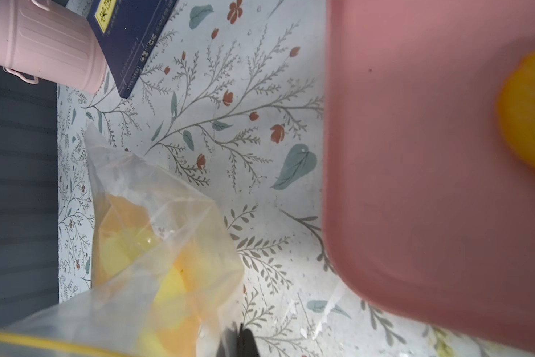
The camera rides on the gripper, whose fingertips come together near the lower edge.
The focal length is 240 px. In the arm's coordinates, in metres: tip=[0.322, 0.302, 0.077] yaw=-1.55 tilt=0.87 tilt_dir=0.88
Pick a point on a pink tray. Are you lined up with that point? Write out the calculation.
Pink tray: pixel (453, 239)
Spot straight below the gripper: (313, 304)
Offset right in the image ≈ 0.063 m
Offset up in the image ≈ 0.038 m
Image right, in the arm's axes = (cos(yaw), sin(yaw)) = (cos(-1.55), sin(-1.55)) = (0.021, -1.000)
Image up, in the arm's axes = (-sin(yaw), cos(yaw)) = (1.000, 0.021)
Move = offset right · image right + offset up · image up = 0.063 · (0.021, -1.000) + 0.038 · (1.000, 0.021) = (0.039, -0.062) m
Goal = tip + move = (0.322, 0.302) + (0.039, -0.062) = (0.361, 0.240) m
Distance to move = √(0.039² + (-0.062)²) = 0.073 m
Lined up (within 0.02 m)? 0.073 ≥ 0.02, so no
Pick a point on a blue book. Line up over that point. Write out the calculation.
Blue book: pixel (129, 14)
Spot straight below the gripper: (313, 304)
Offset right in the image ≈ -0.193 m
Offset up in the image ≈ 0.249 m
Image right, in the arm's axes = (cos(yaw), sin(yaw)) = (cos(-1.55), sin(-1.55)) = (0.021, -1.000)
Image up, in the arm's axes = (-sin(yaw), cos(yaw)) = (1.000, 0.021)
Move = offset right · image right + offset up · image up = -0.193 · (0.021, -1.000) + 0.249 · (1.000, 0.021) = (0.245, 0.198) m
Goal = tip + move = (0.322, 0.302) + (0.245, 0.198) = (0.567, 0.500) m
Distance to move = √(0.245² + 0.198²) = 0.315 m
Lined up already (within 0.02 m)? 0.315 ≥ 0.02, so no
